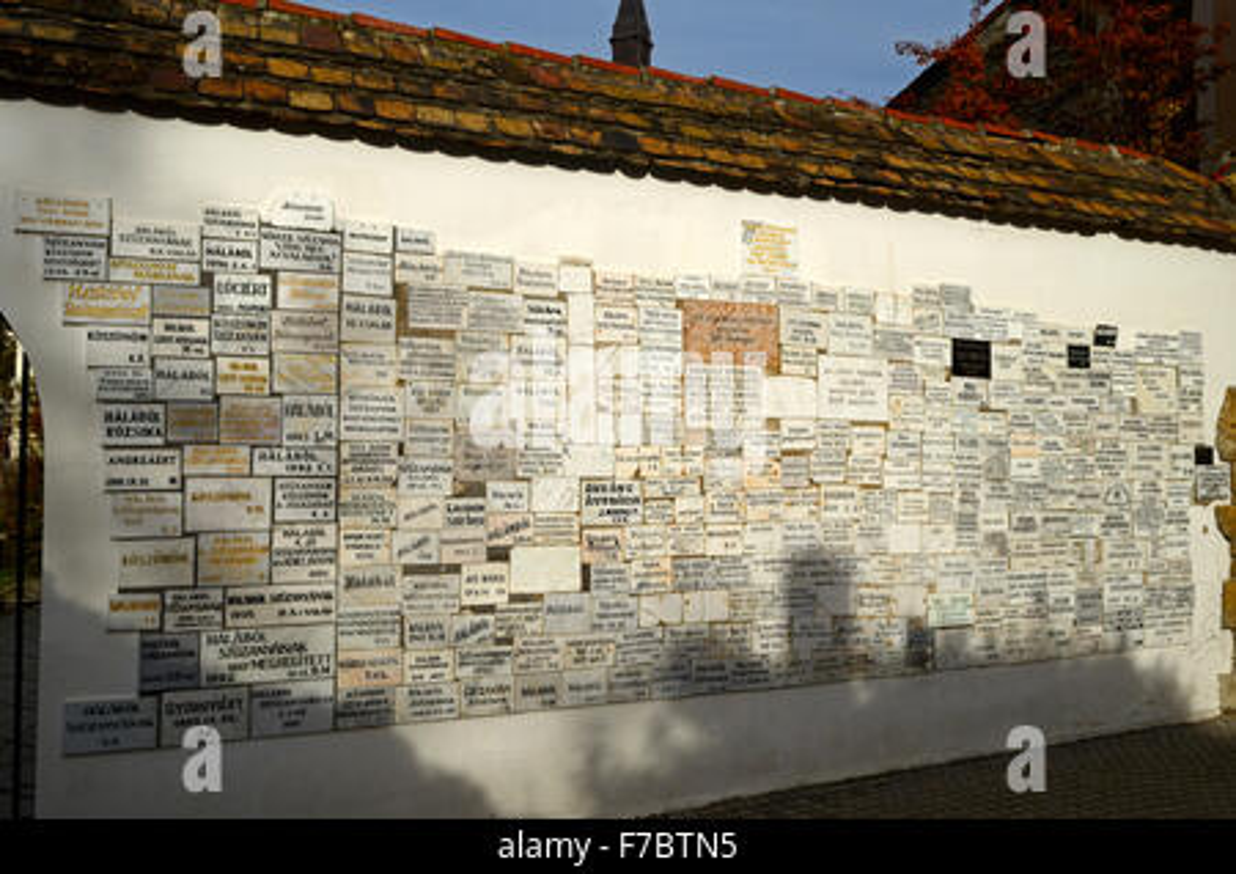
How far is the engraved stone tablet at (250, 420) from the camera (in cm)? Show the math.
Edges: (218, 420), (282, 420)
Real size ≈ 26.0 cm
Size in pixels = 282 - 218 = 64 px
Focal length ≈ 980 px
Distance = focal length × real size / size in pixels = 980 × 26.0 / 64 = 398.1 cm
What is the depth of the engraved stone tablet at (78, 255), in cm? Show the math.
Edges: (42, 258), (107, 258)
Real size ≈ 25.4 cm
Size in pixels = 107 - 42 = 65 px
Distance = focal length × real size / size in pixels = 980 × 25.4 / 65 = 383.0 cm
